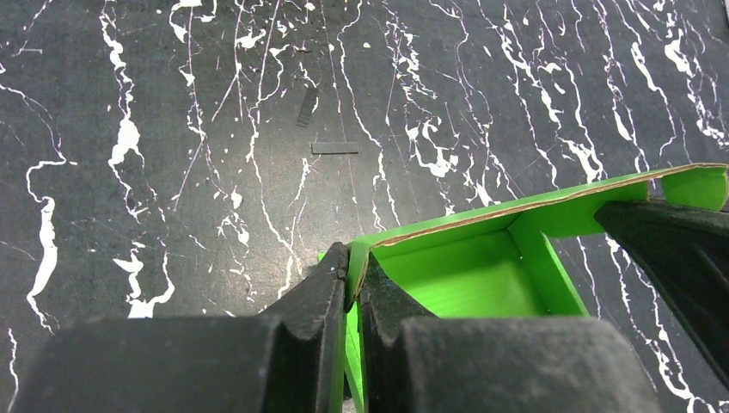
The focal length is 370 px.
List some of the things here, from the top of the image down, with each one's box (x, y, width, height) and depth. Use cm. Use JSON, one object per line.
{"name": "small dark gray strip", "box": [297, 87, 21, 40], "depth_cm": 24.0}
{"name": "small dark gray strip", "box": [311, 142, 47, 13], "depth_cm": 23.5}

